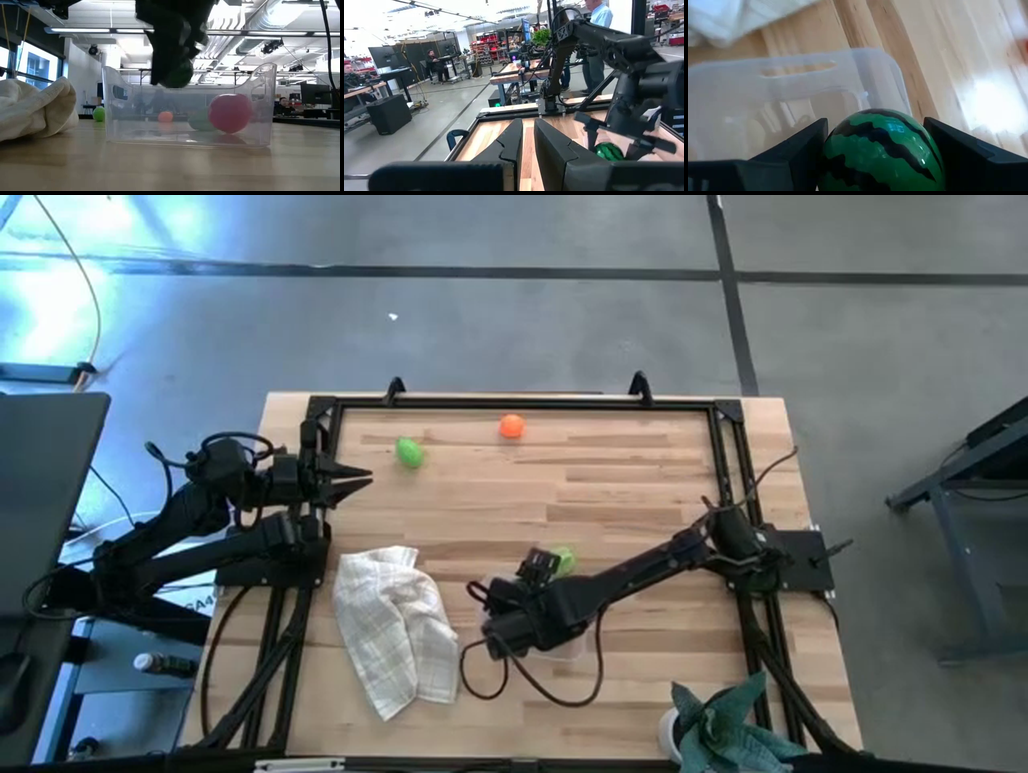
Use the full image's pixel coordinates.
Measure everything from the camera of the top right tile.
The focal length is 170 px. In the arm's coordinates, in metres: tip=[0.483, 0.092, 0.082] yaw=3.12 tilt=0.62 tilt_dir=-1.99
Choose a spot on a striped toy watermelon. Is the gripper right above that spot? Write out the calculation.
Striped toy watermelon: at (882, 146)
Where the gripper would land: (877, 126)
Offset right in the image ≈ -0.014 m, ignoring height (the point only appears right of the landing spot because of the viewpoint)
Offset up in the image ≈ -0.009 m
Image right, in the arm's axes = (cos(yaw), sin(yaw)) = (cos(3.12), sin(3.12)) = (-1.000, 0.022)
Image up, in the arm's axes = (-sin(yaw), cos(yaw)) = (-0.022, -1.000)
Move = offset right * image right + offset up * image up = -0.014 * (-1.000, 0.022) + (-0.009) * (-0.022, -1.000) = (0.014, 0.009) m
New position = tip + move = (0.483, 0.092) + (0.014, 0.009) = (0.497, 0.101) m
Length of the move = sqrt(0.014^2 + 0.009^2) = 0.017 m
Lined up (within 0.02 m)? 0.017 < 0.02, so yes
